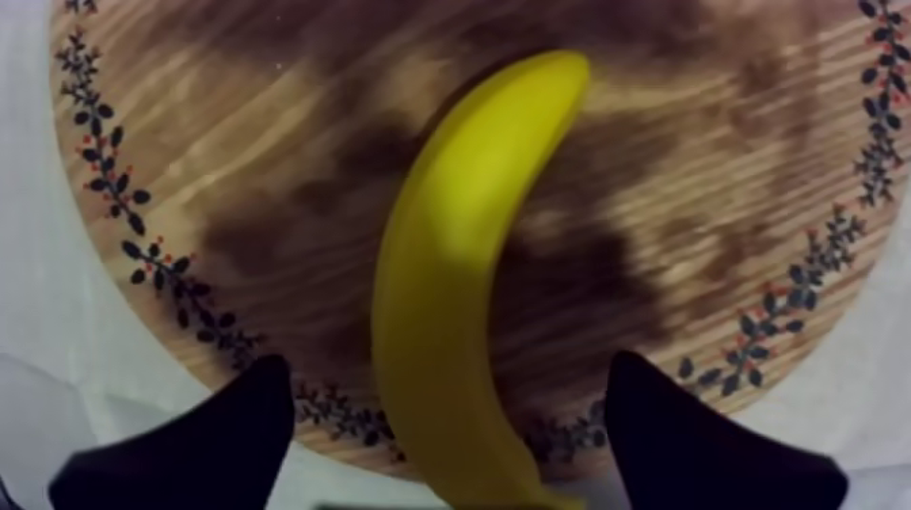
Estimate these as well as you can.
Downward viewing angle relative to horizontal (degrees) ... 72°
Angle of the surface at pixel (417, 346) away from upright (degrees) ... 88°
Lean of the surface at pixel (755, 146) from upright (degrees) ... 85°
